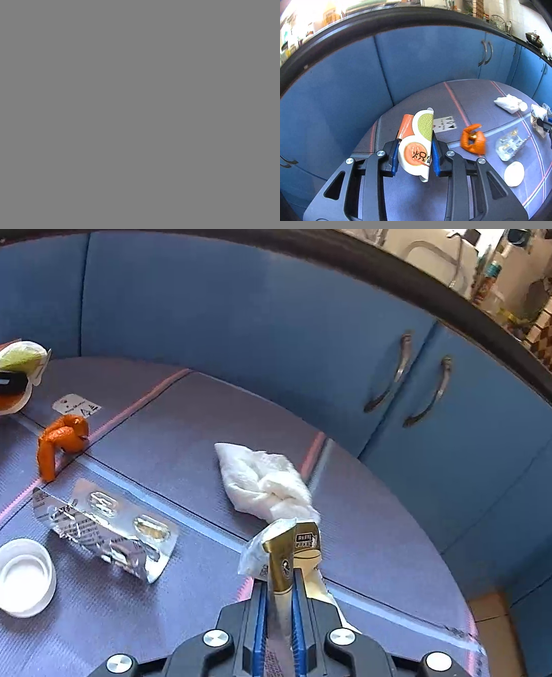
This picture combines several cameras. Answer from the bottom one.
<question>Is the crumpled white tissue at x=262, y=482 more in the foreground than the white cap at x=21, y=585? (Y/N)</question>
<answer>N</answer>
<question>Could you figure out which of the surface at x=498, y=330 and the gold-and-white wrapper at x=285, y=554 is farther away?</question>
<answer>the surface at x=498, y=330</answer>
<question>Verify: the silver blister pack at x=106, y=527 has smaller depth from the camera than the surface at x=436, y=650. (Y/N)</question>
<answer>Y</answer>
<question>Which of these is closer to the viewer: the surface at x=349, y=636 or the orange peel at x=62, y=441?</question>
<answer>the surface at x=349, y=636</answer>
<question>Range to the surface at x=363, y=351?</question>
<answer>roughly 32.0cm</answer>
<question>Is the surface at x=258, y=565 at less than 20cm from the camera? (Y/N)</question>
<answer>Y</answer>
